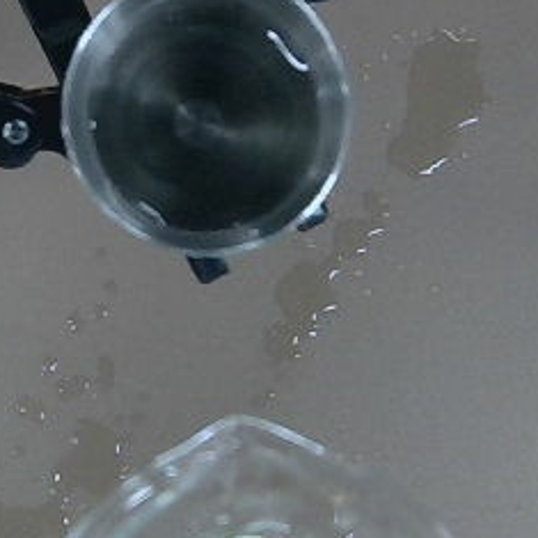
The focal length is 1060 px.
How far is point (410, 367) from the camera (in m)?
0.420
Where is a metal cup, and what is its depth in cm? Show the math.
Location: (204, 127)
Opposite edges: (81, 177), (332, 44)
Span in pixels = sqrt((332 - 81)**2 + (177 - 44)**2) = 284 px
Actual span ~ 4.7 cm
Depth = focal length * actual span / span in pixels = 1060 * 4.7 / 284 = 17.5 cm
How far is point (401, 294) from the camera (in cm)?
42.1
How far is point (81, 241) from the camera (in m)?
0.425
